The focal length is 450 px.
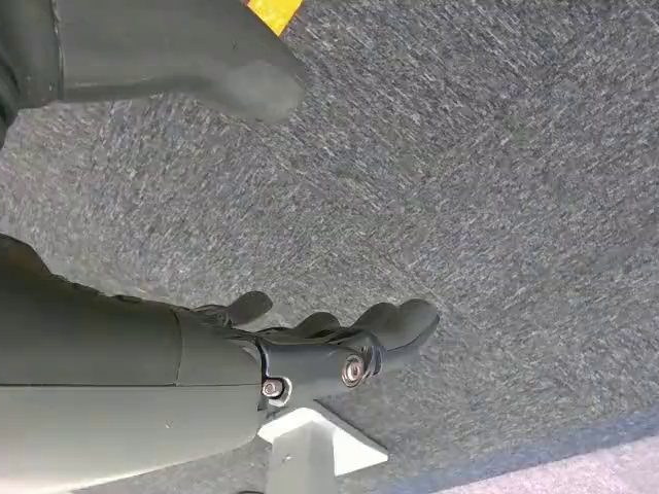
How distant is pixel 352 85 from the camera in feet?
2.176

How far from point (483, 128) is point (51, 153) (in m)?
0.791

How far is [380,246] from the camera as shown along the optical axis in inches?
32.55

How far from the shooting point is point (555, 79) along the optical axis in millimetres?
606

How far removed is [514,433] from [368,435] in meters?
0.369

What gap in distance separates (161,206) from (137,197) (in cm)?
5.1

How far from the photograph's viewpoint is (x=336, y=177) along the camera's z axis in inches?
29.89

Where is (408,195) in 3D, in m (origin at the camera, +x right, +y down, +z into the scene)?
(0.131, -0.087, 0.753)

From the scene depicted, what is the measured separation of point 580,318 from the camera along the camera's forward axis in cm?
83.5

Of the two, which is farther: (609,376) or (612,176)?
(609,376)

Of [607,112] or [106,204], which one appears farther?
[106,204]

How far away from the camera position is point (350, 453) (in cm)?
124.6

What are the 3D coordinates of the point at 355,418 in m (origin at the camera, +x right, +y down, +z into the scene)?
(0.068, 0.452, 1.172)

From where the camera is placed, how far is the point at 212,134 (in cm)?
75.7

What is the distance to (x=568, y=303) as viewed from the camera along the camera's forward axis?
2.687ft

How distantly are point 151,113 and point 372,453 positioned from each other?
102.0 cm

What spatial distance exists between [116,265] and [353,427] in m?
0.737

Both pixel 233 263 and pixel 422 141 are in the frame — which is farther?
pixel 233 263

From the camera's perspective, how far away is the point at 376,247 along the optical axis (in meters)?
0.831

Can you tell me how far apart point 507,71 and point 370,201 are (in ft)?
0.934

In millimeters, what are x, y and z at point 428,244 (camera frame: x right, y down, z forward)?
(177, -4, 804)
